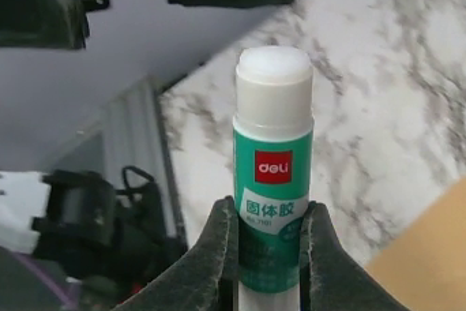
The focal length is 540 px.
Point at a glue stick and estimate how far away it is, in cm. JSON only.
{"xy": [273, 123], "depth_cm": 11.8}
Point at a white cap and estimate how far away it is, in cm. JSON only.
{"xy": [275, 75], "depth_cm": 11.4}
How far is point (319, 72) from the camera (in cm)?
61.6
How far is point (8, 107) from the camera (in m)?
0.751
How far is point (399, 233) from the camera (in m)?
0.469
